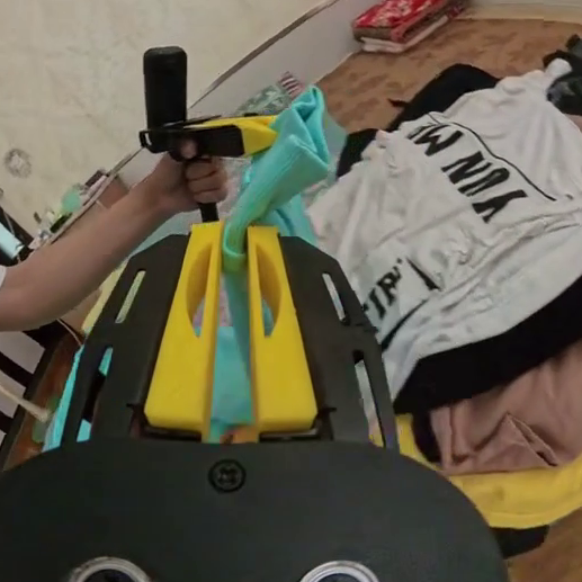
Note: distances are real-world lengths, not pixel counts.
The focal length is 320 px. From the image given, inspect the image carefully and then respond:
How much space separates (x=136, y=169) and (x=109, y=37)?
108.9 cm

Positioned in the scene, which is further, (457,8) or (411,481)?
(457,8)

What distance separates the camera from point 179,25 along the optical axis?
1.58 metres

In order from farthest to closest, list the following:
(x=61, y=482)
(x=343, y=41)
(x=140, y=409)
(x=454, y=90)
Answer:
1. (x=343, y=41)
2. (x=454, y=90)
3. (x=140, y=409)
4. (x=61, y=482)

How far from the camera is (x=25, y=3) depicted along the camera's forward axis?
102.4cm

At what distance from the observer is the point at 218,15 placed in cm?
161.1

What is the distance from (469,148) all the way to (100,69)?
7.721 ft

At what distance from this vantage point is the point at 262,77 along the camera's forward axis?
1.95 m

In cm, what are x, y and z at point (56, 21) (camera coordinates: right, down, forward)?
(-155.0, -183.4, 122.5)

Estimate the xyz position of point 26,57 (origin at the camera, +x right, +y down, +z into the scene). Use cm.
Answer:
(-184.9, -163.3, 129.3)

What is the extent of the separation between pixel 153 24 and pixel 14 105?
1291 mm

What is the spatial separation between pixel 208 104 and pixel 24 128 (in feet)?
5.07

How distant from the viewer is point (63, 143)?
186.3 cm

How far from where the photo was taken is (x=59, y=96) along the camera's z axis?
159.9 cm

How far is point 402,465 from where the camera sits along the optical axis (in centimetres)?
5.7

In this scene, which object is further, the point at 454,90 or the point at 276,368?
the point at 454,90

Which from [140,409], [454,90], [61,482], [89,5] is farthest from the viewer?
[89,5]

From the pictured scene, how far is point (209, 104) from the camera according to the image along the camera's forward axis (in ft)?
6.57

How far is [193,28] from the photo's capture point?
1.63m

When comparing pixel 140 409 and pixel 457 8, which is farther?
pixel 457 8

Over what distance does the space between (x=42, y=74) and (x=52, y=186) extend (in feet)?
3.19

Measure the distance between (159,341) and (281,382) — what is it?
32mm

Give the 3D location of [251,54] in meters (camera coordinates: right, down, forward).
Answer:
(-0.209, -1.672, 1.842)
